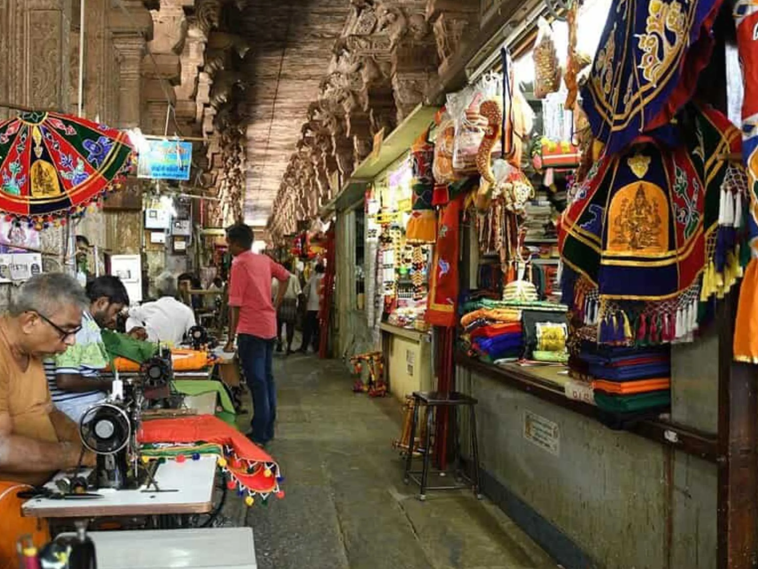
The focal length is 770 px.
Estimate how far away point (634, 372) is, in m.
3.281
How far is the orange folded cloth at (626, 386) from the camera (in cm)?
327.1
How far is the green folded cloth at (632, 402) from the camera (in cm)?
327.5
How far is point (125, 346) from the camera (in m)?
5.020
